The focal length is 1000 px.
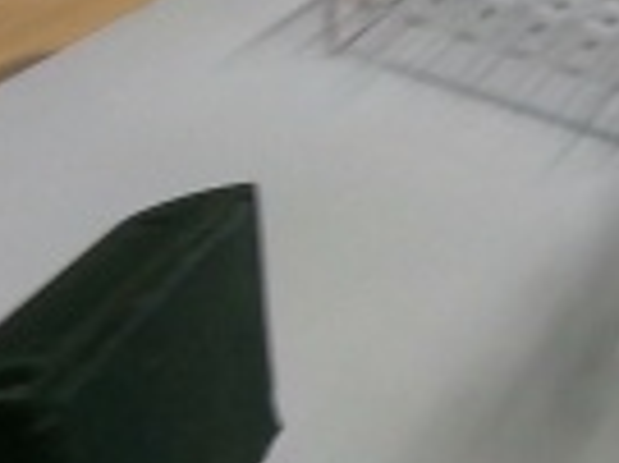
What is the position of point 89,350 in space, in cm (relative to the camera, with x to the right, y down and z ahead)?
(-1.6, 0.9, 8.1)

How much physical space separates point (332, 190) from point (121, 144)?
3.35 inches

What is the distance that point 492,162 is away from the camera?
392 millimetres

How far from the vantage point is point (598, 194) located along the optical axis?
1.222ft

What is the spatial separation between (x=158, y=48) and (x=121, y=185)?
9.8cm

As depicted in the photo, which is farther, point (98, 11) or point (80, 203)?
point (98, 11)

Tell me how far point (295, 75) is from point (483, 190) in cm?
11.0

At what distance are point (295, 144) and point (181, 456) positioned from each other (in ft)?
1.050

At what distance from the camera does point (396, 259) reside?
0.353m

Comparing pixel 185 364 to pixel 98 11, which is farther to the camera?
pixel 98 11

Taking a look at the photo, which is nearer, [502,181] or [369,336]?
[369,336]

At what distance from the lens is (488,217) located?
367 mm

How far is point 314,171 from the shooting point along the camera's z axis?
1.290 feet

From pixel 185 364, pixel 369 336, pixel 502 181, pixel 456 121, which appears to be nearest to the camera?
pixel 185 364

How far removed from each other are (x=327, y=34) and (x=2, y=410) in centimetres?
38.8

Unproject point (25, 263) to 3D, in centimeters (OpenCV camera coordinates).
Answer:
(-9.0, 1.0, 36.4)

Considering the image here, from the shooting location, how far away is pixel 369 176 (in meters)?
0.390

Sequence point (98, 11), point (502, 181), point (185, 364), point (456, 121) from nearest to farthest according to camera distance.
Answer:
point (185, 364) → point (502, 181) → point (456, 121) → point (98, 11)

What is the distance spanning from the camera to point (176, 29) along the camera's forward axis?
1.568 ft

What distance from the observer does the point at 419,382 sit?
0.311 meters

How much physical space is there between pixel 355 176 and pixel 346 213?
0.074ft

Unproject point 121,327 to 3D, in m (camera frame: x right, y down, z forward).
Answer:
(-0.014, 0.007, 0.083)

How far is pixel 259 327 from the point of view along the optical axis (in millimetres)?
105
